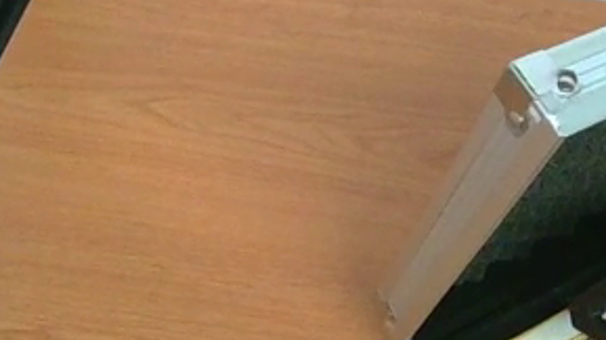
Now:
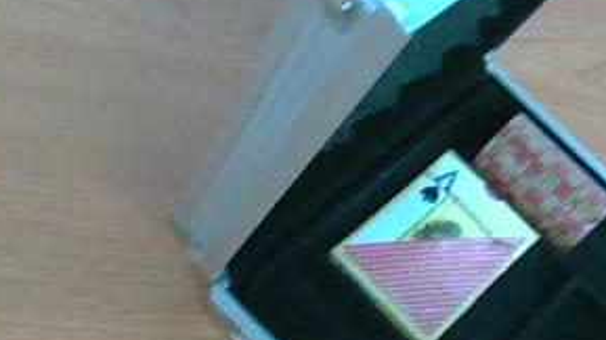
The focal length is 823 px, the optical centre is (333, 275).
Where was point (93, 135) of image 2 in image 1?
[296, 241]
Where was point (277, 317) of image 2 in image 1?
out of view
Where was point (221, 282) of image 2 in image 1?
out of view
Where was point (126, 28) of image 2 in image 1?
[322, 159]
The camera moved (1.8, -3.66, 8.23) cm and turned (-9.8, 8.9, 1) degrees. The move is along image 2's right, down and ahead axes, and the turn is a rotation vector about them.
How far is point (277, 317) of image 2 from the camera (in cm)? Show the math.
In image 1: out of view, so can't triangulate
Depth ≈ 36.8 cm
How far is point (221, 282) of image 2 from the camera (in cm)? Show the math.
In image 1: out of view, so can't triangulate
Depth ≈ 35.8 cm
